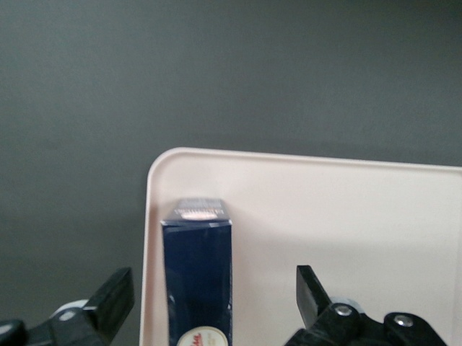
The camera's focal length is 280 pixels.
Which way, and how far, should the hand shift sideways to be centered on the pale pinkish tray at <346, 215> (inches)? right: 5.5
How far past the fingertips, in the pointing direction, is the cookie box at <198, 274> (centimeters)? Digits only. 0.8
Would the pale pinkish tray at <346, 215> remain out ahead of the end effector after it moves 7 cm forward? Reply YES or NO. YES.
